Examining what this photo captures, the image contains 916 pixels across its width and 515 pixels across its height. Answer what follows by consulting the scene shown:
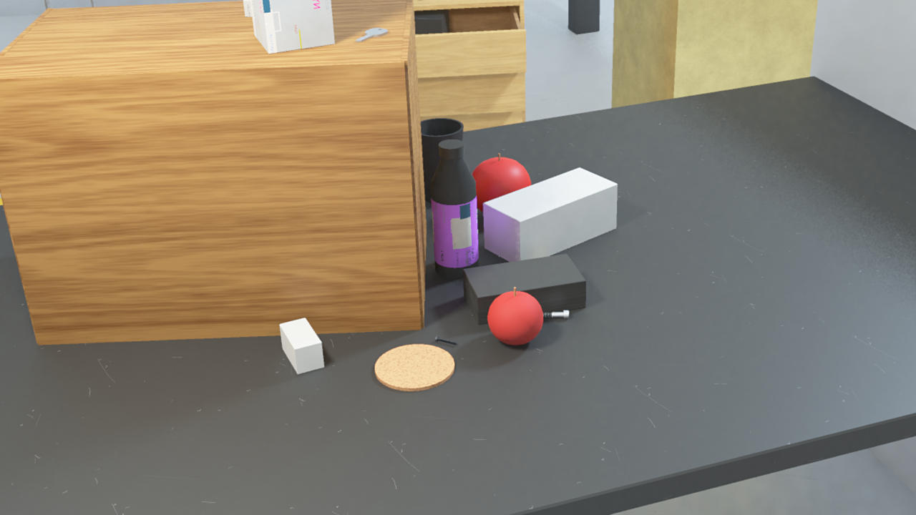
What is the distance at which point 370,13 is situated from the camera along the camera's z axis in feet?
4.400

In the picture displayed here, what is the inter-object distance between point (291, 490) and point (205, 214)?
0.336 metres

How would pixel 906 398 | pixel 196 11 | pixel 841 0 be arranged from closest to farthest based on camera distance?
pixel 906 398
pixel 196 11
pixel 841 0

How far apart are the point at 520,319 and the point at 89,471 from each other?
1.523 feet

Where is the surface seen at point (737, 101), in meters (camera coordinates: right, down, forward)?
(0.462, -0.259, 1.933)

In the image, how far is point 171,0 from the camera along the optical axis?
189.95 inches

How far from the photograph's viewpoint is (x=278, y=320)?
1.322m

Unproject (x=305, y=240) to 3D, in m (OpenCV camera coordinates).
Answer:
(-0.166, -0.018, 1.275)

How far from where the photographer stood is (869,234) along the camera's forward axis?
1.494 meters

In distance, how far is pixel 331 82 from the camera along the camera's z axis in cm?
119.1

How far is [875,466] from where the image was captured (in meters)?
2.030

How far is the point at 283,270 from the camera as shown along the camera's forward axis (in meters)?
1.291

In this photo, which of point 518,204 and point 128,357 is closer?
point 128,357

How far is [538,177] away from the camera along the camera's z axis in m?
1.691

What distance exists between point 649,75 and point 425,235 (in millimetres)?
1531

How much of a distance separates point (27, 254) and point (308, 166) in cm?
33.0

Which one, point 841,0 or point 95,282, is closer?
point 95,282
